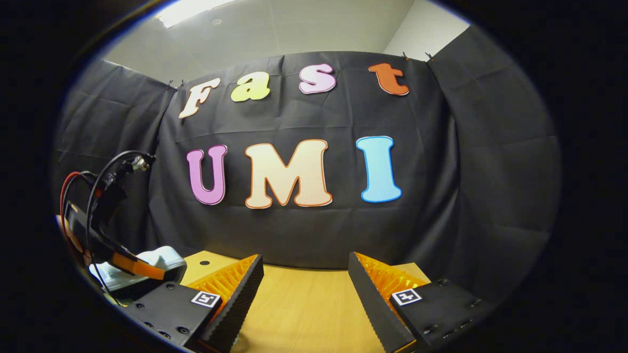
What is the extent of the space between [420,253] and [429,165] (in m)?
0.534

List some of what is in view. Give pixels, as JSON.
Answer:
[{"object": "raised lid", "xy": [153, 259]}]

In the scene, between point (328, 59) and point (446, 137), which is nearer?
point (446, 137)

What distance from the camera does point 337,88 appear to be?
0.811 meters

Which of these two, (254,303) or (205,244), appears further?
(205,244)

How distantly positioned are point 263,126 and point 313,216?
54.2cm

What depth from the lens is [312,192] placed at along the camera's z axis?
0.743 metres

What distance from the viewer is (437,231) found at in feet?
2.316

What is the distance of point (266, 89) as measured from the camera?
826 mm

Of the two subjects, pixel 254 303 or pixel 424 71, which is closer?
pixel 254 303

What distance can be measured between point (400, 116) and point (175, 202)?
53.69 inches

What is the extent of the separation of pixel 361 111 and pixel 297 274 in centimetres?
94.3

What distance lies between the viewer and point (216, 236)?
746 mm

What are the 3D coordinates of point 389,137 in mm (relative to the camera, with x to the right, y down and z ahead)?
(363, -211, 748)

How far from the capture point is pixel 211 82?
873 mm

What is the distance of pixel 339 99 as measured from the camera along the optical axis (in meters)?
0.803

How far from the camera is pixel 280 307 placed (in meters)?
0.417

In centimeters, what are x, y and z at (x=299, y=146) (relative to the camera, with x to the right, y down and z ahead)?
(-6.5, -15.4, 77.4)
